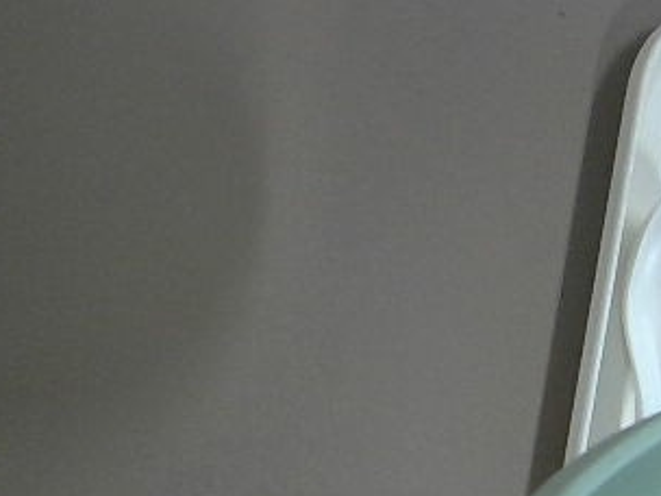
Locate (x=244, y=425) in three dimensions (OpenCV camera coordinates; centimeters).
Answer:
(-2.5, 5.2, 29.3)

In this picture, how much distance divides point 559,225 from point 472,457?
84mm

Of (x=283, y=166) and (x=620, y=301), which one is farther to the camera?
(x=620, y=301)

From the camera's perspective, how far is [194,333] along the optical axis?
283 millimetres

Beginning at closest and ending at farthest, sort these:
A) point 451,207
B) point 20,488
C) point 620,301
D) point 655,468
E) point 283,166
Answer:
point 655,468, point 20,488, point 283,166, point 451,207, point 620,301

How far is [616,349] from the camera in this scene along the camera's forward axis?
34.7cm

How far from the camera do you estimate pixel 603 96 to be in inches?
13.53

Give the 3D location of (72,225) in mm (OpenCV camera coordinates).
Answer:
(-67, -6, 264)

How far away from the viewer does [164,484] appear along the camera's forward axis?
28.3cm

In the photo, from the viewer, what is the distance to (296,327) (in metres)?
0.298

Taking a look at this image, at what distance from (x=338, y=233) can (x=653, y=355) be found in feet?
0.420

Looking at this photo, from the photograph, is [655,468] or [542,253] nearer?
[655,468]

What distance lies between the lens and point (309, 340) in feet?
0.985

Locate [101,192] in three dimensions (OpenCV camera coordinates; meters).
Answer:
(-0.060, -0.014, 0.267)

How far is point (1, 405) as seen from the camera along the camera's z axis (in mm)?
260

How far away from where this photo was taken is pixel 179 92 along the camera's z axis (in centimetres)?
27.4

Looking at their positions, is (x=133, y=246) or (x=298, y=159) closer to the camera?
(x=133, y=246)

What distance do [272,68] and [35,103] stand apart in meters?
0.066

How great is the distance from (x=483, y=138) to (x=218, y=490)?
136 mm

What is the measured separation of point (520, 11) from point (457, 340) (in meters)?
0.107

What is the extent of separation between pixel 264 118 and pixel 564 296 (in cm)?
12.6

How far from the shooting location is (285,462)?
301 mm

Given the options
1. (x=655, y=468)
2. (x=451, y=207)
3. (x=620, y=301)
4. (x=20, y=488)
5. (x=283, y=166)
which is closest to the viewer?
(x=655, y=468)
